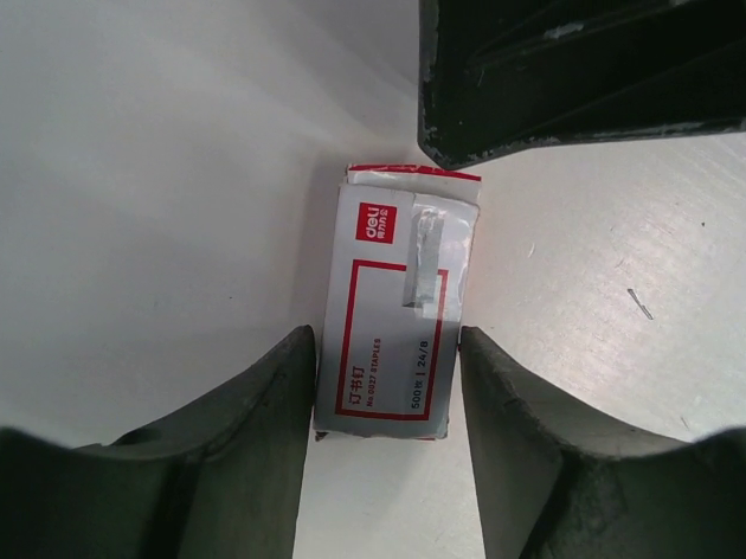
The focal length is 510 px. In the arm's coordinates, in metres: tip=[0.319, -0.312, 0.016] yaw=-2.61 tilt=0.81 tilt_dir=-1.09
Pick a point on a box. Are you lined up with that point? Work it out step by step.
Box: at (406, 218)
Where the gripper would land, going straight down: (387, 338)
Offset right in the picture ≈ 0.004 m
Offset up in the picture ≈ 0.034 m
Picture right, in the arm's axes = (cos(yaw), sin(yaw)) = (cos(-2.61), sin(-2.61)) = (-0.862, -0.507)
Picture up, in the arm's axes = (-sin(yaw), cos(yaw)) = (0.507, -0.862)
Move = offset right · picture right + offset up · picture up = 0.004 · (-0.862, -0.507) + 0.034 · (0.507, -0.862) = (0.014, -0.031) m
Goal = tip + move = (0.319, -0.312) + (0.014, -0.031) = (0.333, -0.343) m
Length of the move = √(0.014² + (-0.031)²) = 0.034 m
Lined up (within 0.02 m)? 0.034 ≥ 0.02, so no
